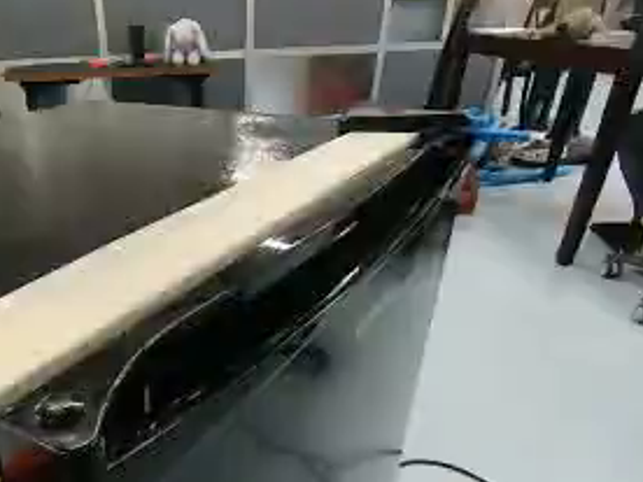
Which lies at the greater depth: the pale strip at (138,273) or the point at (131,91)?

the point at (131,91)

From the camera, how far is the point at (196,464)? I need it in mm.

roughly 176 mm

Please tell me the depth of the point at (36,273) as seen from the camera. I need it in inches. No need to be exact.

roughly 8 in

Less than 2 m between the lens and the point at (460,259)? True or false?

false

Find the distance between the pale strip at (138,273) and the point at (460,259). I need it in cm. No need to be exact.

roughly 241 cm

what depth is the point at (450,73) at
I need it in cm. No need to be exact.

roughly 320 cm

